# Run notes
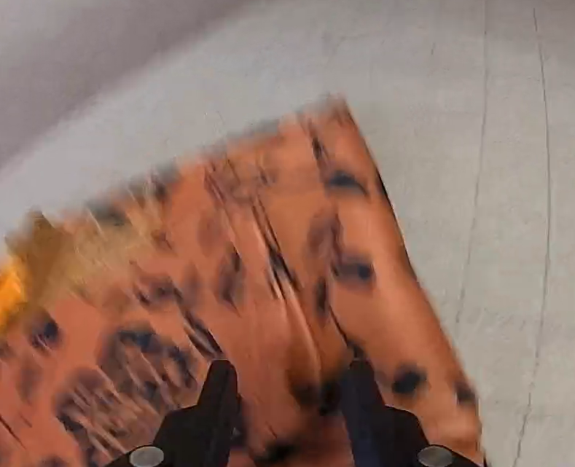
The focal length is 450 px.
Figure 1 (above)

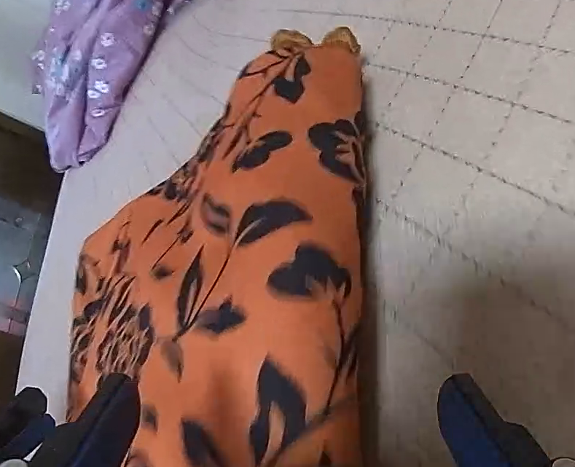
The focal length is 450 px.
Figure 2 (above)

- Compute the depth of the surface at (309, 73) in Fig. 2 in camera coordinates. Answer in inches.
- About 8.6 in
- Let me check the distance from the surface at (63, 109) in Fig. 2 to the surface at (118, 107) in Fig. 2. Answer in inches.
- About 4.8 in
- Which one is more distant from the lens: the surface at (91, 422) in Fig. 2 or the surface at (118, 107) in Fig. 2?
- The surface at (118, 107) in Fig. 2
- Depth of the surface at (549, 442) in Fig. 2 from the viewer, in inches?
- About 4.5 in
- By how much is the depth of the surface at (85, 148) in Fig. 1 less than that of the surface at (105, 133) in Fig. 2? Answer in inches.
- 10.9 in
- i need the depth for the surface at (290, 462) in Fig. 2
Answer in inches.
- About 5.3 in
